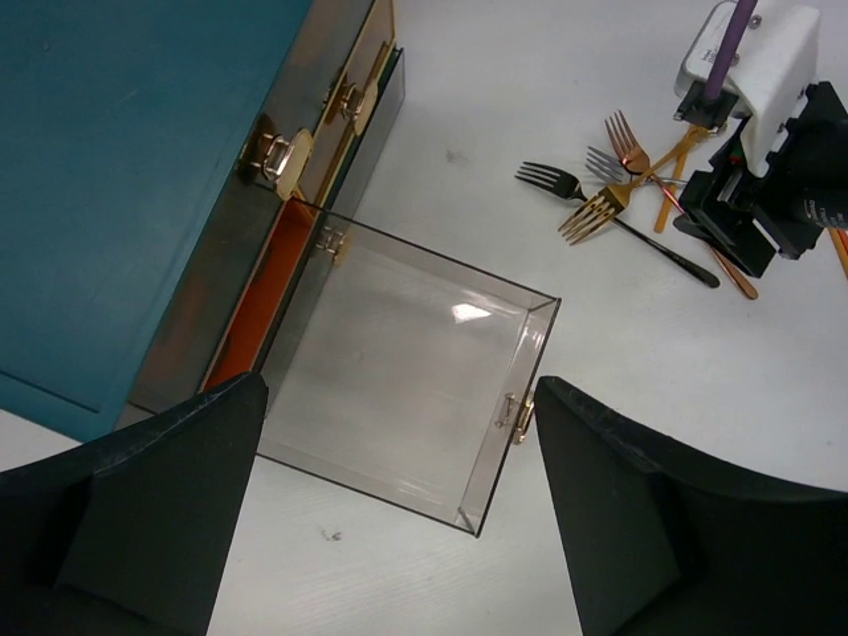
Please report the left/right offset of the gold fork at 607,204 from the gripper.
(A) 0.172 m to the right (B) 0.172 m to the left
A
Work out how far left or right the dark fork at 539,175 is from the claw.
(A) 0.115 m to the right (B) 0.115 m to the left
A
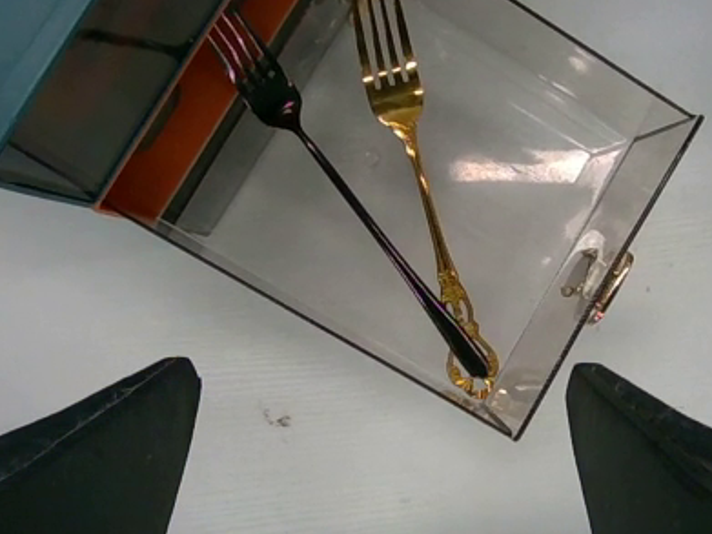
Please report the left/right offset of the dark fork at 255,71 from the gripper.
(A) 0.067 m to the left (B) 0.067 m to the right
A
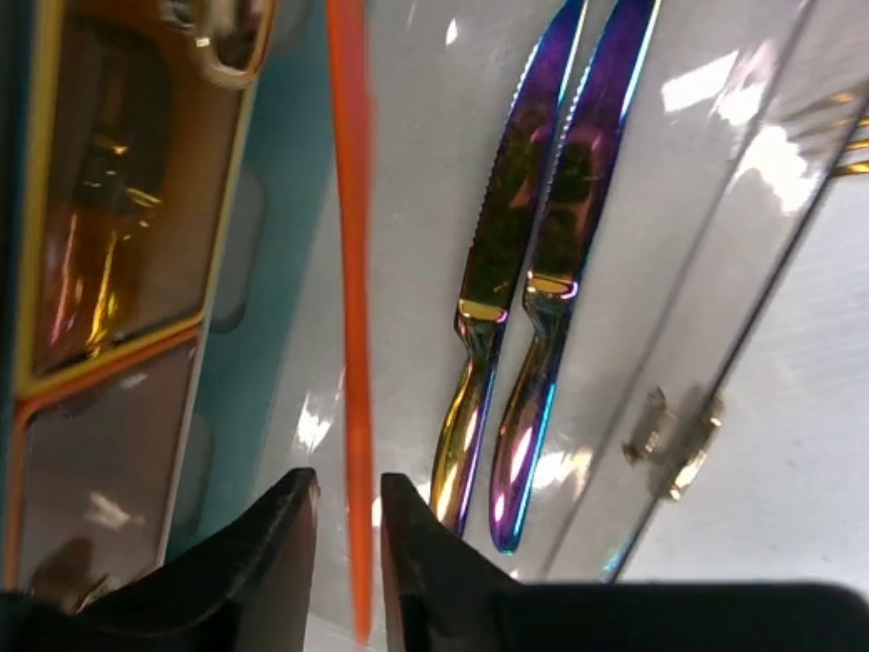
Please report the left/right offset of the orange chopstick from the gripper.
0.004 m to the left
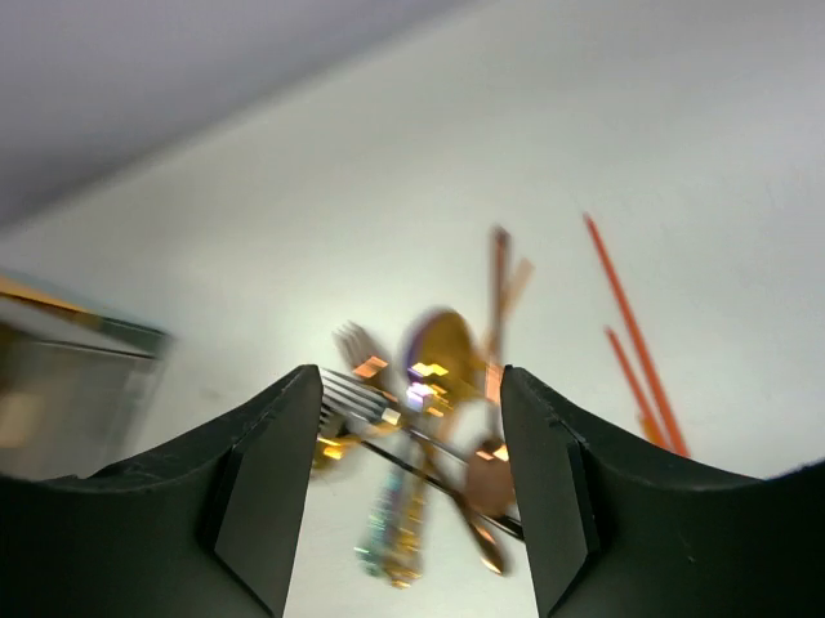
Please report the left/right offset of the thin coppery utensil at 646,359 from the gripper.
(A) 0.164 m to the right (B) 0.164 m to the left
A
